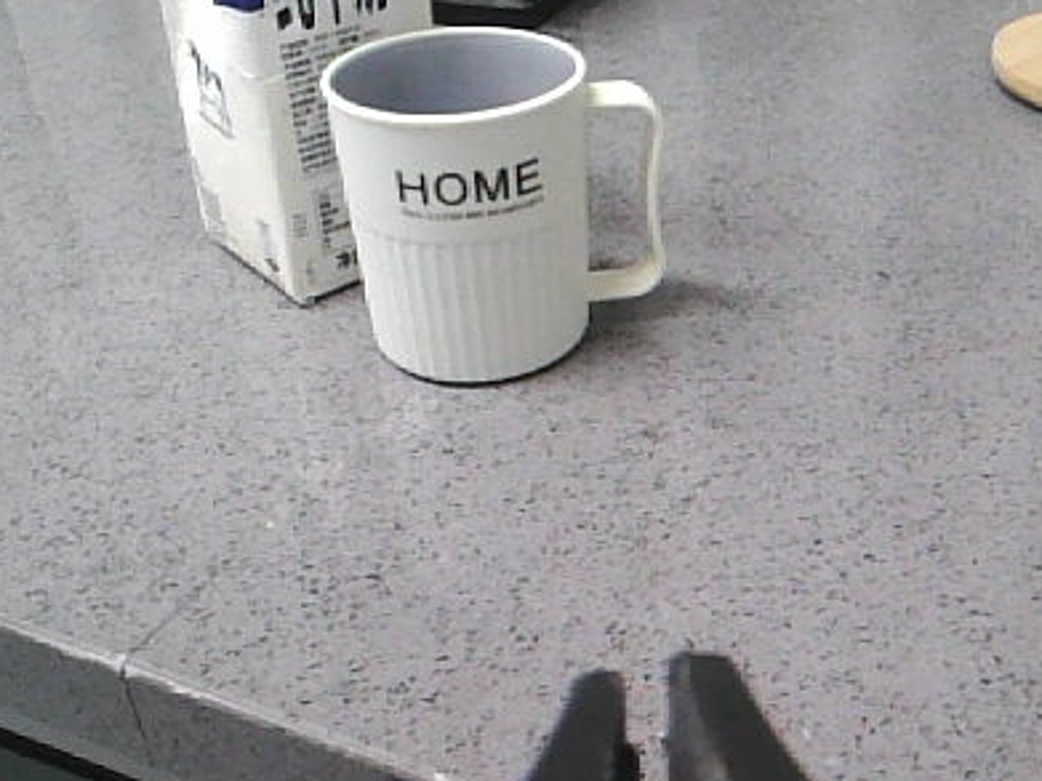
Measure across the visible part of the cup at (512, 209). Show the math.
Real size ≈ 10.9 cm
Opposite edges: (475, 28), (545, 364)
Size in the image = √((545 - 475)² + (364 - 28)²) = 343 px
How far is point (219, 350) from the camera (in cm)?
44.7
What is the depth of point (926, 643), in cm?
31.6
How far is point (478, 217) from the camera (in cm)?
37.2
